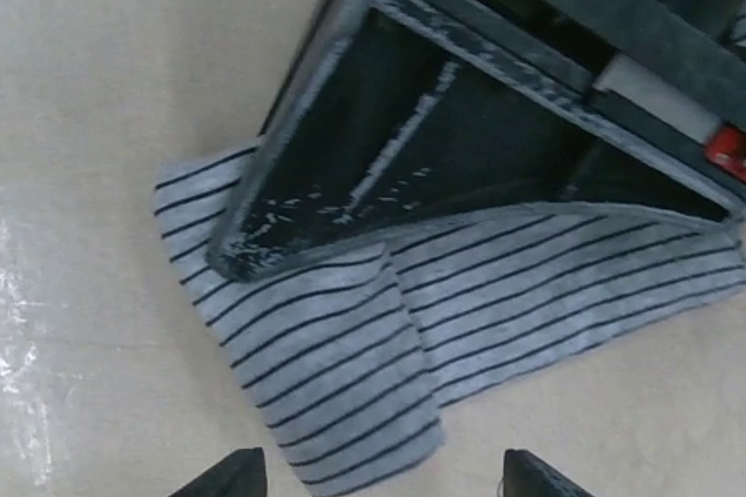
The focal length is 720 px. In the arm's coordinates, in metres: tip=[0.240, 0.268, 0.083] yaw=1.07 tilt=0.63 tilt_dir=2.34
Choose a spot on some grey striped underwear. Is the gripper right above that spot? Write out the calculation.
Grey striped underwear: pixel (379, 333)
Where the gripper would land: (351, 404)
Error right in the image: about 0.009 m
Error up in the image: about 0.017 m
Image right, in the arm's axes = (cos(yaw), sin(yaw)) = (cos(1.07), sin(1.07)) = (0.480, 0.877)
Image up, in the arm's axes = (-sin(yaw), cos(yaw)) = (-0.877, 0.480)
Move = error right * image right + error up * image up = 0.009 * (0.480, 0.877) + 0.017 * (-0.877, 0.480) = (-0.011, 0.016) m
New position = tip + move = (0.240, 0.268) + (-0.011, 0.016) = (0.229, 0.284) m
Length of the move = sqrt((-0.011)^2 + 0.016^2) = 0.019 m
Lined up (within 0.02 m)? 0.019 < 0.02, so yes
